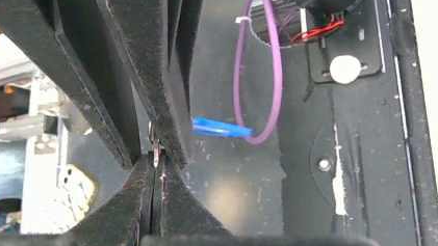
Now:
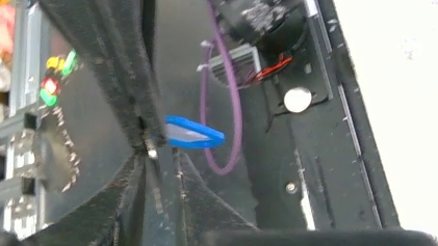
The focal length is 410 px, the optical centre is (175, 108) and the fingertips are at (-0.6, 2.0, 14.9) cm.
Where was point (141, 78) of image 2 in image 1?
[166, 120]
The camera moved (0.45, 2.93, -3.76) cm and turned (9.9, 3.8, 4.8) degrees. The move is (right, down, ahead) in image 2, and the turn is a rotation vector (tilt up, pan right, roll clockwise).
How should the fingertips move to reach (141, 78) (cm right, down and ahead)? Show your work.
Same point in image 1: (166, 120)
Lens distortion: small
Without the rotation = (166, 120) rotated by (-9.9, -3.8, -4.8) degrees = (142, 194)
Shift in y = 194 - 78 = 116 px
Pixels from centre = 194 - 108 = 86 px
Depth = (focal length * move down - pixels from centre * move ahead) / shift = (410 * 2.93 - 86 * (-3.76)) / 116 = (1201.3 - (-323.36)) / 116 = 1524.66 / 116 = 13.1 cm
Right of the camera = (x - centre x) * depth / focal length = (141 - 175) * 13.1 / 410 = -1.1 cm
Down from the camera = (y - centre y) * depth / focal length = (78 - 108) * 13.1 / 410 = -1.0 cm
Offset = (right, down, depth) - fingertips = (-1.1, -1.0, 13.1) - (-0.6, 2.0, 14.9) = (-0.5, -3.0, -1.8) cm
Between the fingers? no
